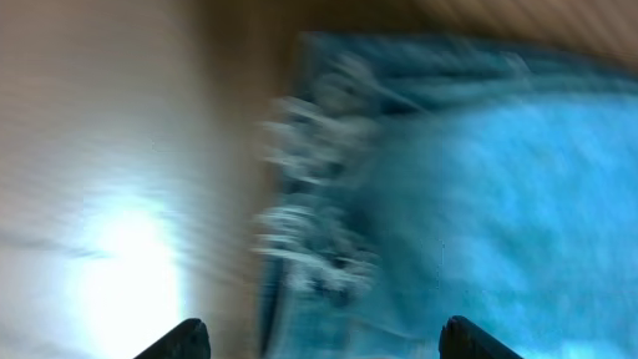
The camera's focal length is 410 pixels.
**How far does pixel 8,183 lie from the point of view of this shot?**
19.2 centimeters

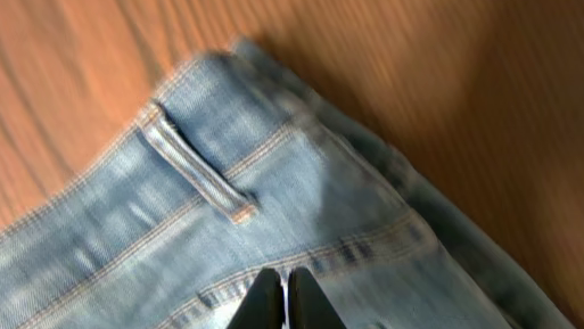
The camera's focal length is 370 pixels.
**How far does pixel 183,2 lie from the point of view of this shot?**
17.2 centimeters

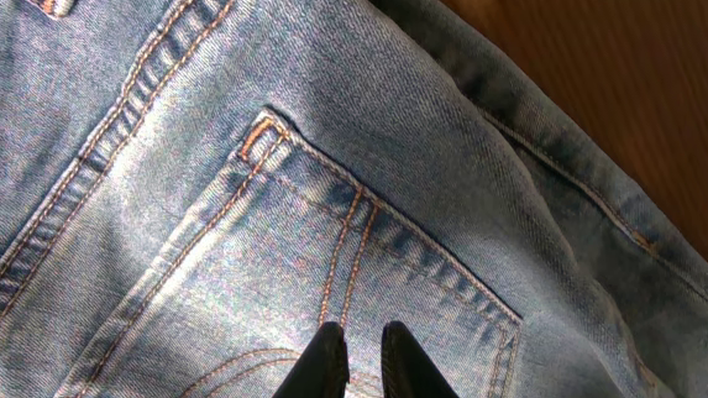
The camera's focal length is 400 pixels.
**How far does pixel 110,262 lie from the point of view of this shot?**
14.1 centimeters

